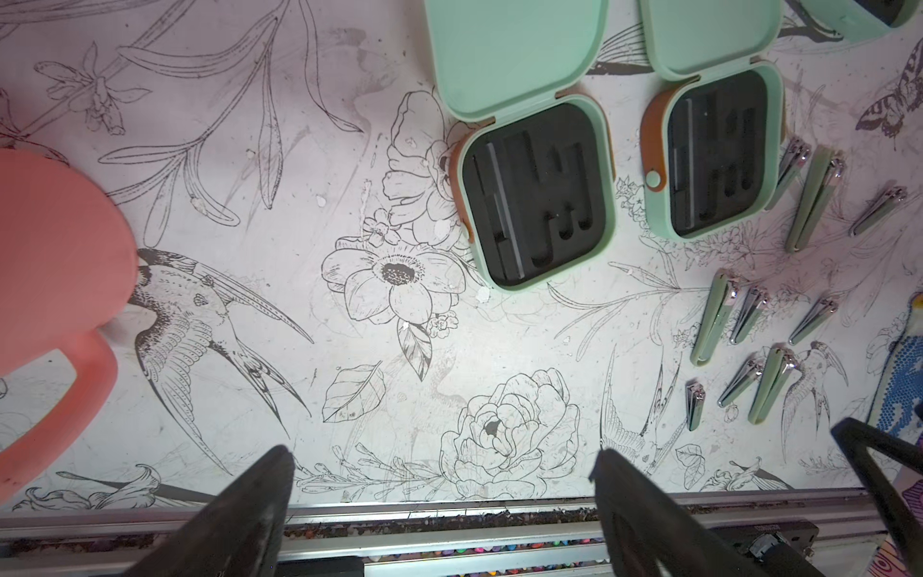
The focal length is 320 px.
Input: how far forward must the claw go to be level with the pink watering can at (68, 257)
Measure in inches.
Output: about 3.8 in
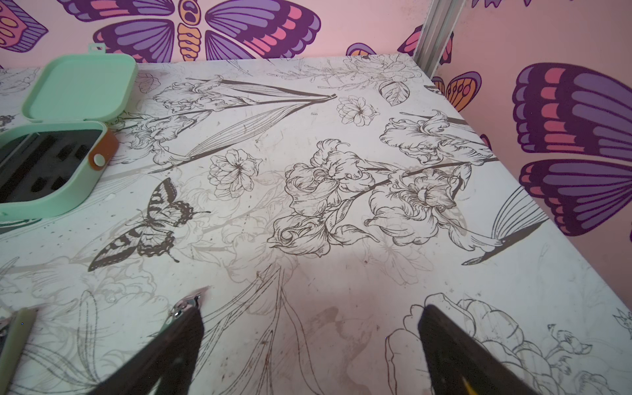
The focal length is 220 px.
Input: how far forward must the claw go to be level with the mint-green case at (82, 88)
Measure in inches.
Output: about 8.9 in
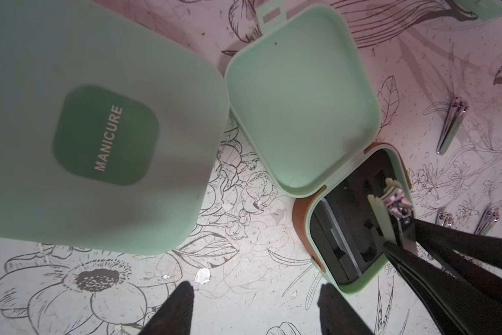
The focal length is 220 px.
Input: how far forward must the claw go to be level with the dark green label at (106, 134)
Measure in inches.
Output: about 1.6 in
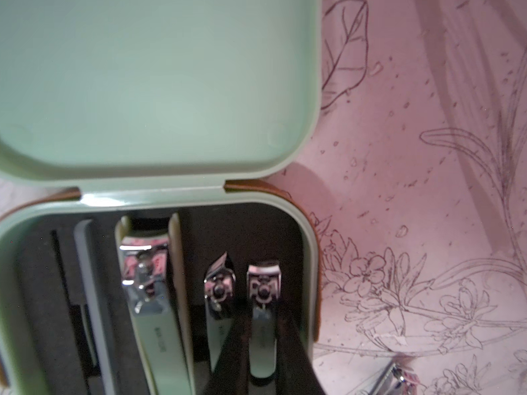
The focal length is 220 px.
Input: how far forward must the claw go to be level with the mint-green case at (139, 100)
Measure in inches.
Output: about 0.5 in
